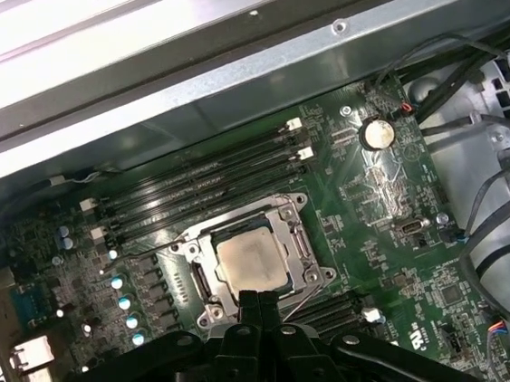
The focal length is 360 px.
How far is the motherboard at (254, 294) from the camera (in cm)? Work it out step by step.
True size ≈ 28.8 cm
Endpoints: (67, 360), (456, 224)
Size in pixels = sqrt((456 - 67)^2 + (360 - 224)^2) = 412 px
Depth = focal length * true size / size in pixels = 360 * 28.8 / 412 = 25.2 cm
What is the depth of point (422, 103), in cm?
25.9
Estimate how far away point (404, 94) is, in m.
0.251
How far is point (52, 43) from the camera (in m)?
0.281
